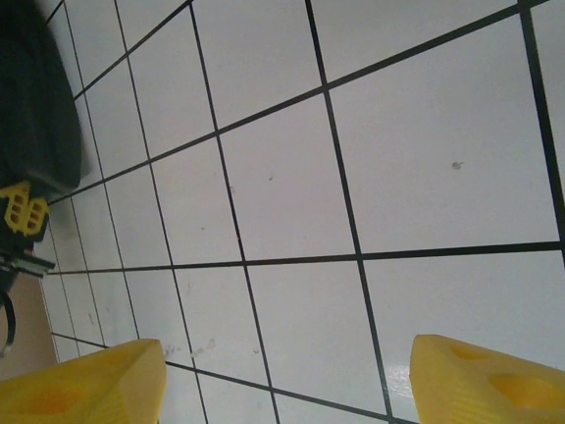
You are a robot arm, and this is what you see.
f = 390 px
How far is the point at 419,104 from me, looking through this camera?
roughly 191 mm
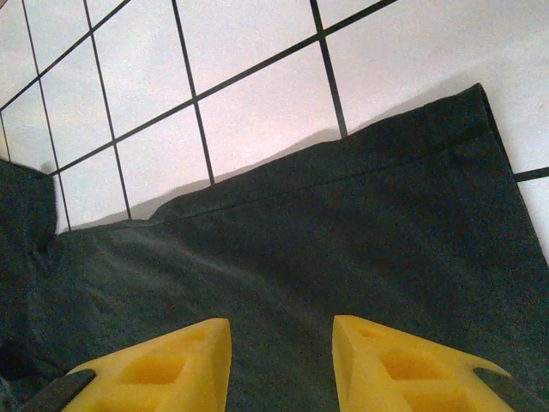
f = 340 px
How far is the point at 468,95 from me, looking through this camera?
roughly 153 mm
